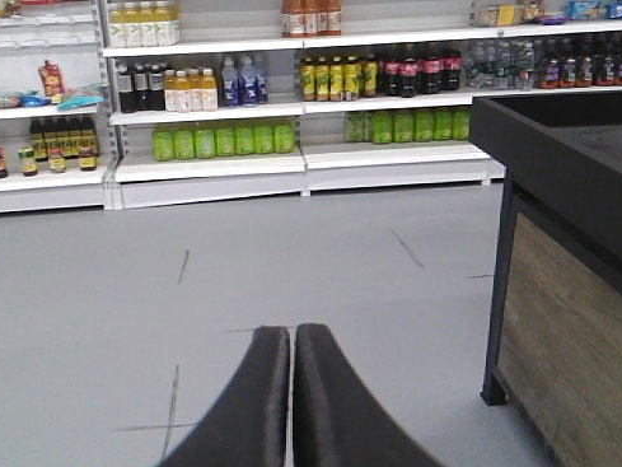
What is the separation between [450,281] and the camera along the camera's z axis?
215.2 cm

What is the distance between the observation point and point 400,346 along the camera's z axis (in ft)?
5.897

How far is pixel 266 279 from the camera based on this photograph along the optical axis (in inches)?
86.63

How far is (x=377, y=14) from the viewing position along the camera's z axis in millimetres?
3062

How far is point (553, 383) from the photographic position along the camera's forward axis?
1.237 meters

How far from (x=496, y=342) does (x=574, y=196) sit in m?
0.589

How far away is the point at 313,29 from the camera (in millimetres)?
2891

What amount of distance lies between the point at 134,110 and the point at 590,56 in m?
2.150

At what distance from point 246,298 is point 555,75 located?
74.74 inches

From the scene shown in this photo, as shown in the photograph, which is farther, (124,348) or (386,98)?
(386,98)

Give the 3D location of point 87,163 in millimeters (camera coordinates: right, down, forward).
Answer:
(-1047, -327, 2904)

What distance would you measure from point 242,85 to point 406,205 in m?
0.935

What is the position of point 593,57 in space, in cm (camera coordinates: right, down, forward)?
(131.5, -82.2, 298.5)

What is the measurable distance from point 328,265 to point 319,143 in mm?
1129

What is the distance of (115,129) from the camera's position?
307.9 cm

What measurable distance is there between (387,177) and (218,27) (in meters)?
1.089

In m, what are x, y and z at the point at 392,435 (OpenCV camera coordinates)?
(0.010, 0.026, 0.082)

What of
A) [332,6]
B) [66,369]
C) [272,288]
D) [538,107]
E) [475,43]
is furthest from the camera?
[475,43]

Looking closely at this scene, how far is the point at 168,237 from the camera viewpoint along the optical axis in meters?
2.560

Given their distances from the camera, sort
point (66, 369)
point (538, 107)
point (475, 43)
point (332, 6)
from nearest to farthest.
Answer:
point (538, 107), point (66, 369), point (332, 6), point (475, 43)

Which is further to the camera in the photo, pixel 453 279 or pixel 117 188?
pixel 117 188

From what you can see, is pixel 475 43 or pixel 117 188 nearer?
pixel 117 188

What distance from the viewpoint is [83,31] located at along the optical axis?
292.8cm
